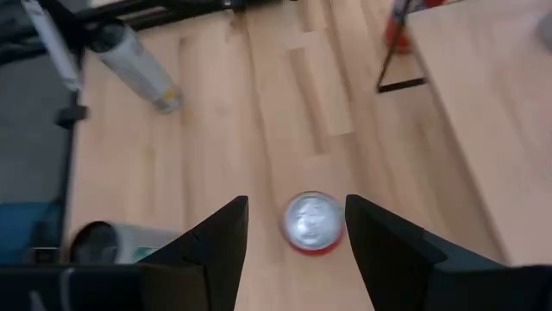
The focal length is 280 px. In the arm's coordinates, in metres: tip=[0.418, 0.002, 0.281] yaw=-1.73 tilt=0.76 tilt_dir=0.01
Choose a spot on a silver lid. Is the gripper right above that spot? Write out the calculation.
Silver lid: pixel (314, 222)
Where the gripper would land: (313, 245)
Gap right in the image ≈ 0.002 m
Gap up in the image ≈ 0.021 m
Image right, in the arm's axes = (cos(yaw), sin(yaw)) = (cos(-1.73), sin(-1.73)) = (-0.159, -0.987)
Image up, in the arm's axes = (-sin(yaw), cos(yaw)) = (0.987, -0.159)
Move = gap right × image right + gap up × image up = 0.002 × (-0.159, -0.987) + 0.021 × (0.987, -0.159) = (0.020, -0.005) m
New position = tip + move = (0.418, 0.002) + (0.020, -0.005) = (0.438, -0.003) m
Distance to move = √(0.020² + (-0.005)²) = 0.021 m
Lined up (within 0.02 m)? 0.021 ≥ 0.02, so no
